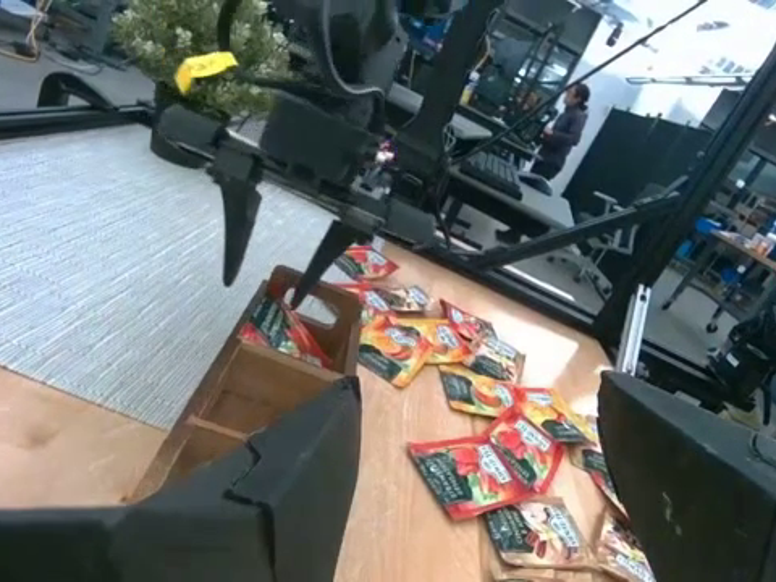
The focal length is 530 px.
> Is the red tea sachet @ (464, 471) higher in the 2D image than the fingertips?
No.
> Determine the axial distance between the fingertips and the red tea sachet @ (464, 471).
204 mm.
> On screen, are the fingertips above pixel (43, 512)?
Yes.
